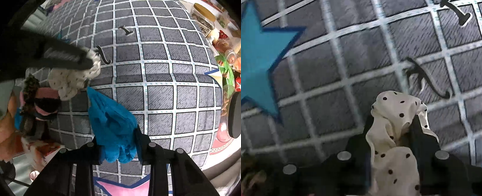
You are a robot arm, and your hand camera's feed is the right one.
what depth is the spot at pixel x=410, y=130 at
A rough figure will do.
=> The camera's distance to the spot at pixel x=410, y=130 comes out to 0.10 m.
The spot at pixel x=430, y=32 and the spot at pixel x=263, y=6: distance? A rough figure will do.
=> Straight-line distance, the spot at pixel x=430, y=32 to the spot at pixel x=263, y=6: 0.16 m.
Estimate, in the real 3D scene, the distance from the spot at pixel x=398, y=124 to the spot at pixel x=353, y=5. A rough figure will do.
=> As the crow flies, the spot at pixel x=398, y=124 to the spot at pixel x=353, y=5 is 0.10 m.
